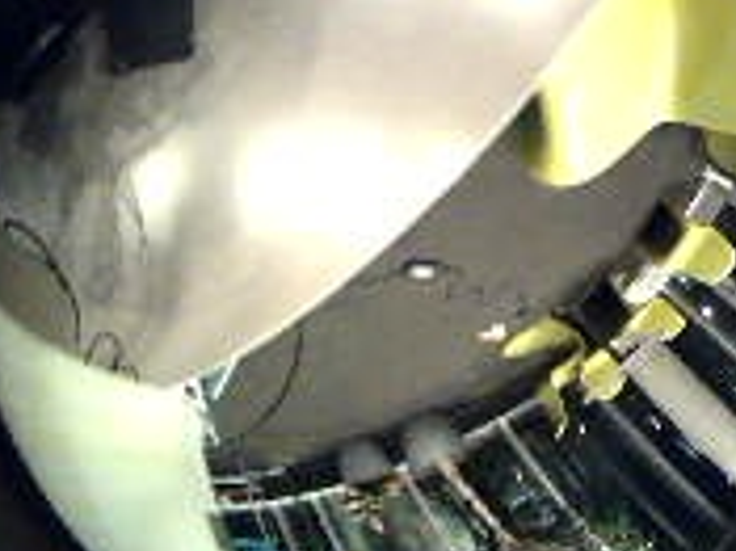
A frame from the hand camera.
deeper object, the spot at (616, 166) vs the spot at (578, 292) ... The spot at (578, 292).
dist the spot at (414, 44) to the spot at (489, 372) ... 3.00 meters.
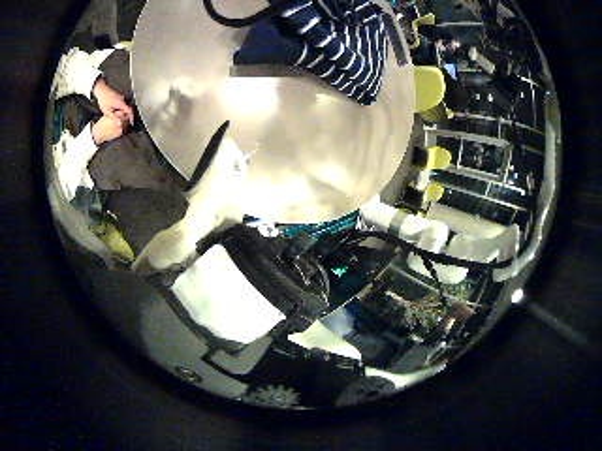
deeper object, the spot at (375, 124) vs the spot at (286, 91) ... The spot at (375, 124).
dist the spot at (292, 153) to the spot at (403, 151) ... 0.49 meters.
